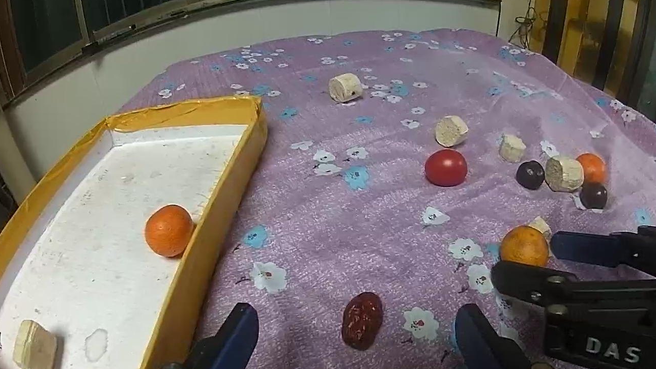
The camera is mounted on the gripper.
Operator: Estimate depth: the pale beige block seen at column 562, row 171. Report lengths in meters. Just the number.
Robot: 0.22
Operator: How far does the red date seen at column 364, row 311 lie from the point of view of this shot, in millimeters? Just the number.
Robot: 146
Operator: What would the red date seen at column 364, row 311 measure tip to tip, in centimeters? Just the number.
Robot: 3
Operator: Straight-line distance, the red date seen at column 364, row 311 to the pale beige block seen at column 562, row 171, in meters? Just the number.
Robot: 0.20
